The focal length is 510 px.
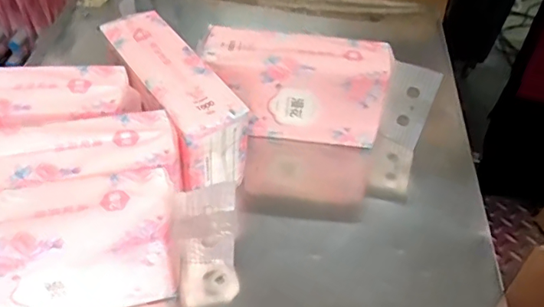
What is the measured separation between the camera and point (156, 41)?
0.686 meters

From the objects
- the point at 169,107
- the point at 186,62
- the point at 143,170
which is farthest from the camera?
the point at 186,62

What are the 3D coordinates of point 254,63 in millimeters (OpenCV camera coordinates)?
(-23, -118, 676)

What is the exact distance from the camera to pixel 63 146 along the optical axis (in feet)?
1.799

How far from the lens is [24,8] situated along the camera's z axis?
1593 millimetres

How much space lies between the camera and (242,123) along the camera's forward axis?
0.614m

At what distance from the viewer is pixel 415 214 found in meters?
0.729

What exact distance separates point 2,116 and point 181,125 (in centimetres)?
20.2

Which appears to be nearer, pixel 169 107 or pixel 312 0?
pixel 169 107

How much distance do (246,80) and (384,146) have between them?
0.247 m

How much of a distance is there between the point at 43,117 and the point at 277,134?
314 millimetres

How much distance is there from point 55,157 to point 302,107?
0.324 m

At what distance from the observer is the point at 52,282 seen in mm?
493

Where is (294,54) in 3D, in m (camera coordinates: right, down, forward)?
(0.030, -0.132, 0.688)

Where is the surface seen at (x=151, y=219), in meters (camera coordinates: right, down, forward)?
(-0.116, 0.064, 0.494)

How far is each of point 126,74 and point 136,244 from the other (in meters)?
0.252

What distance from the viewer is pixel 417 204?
726 millimetres

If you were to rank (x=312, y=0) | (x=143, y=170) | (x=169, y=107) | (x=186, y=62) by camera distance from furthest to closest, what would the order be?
(x=312, y=0) → (x=186, y=62) → (x=169, y=107) → (x=143, y=170)

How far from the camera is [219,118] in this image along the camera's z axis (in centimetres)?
60.0

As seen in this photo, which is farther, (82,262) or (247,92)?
(247,92)

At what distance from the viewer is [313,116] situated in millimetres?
717

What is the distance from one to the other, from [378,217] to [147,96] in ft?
1.172

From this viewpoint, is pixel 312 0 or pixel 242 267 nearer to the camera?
pixel 242 267
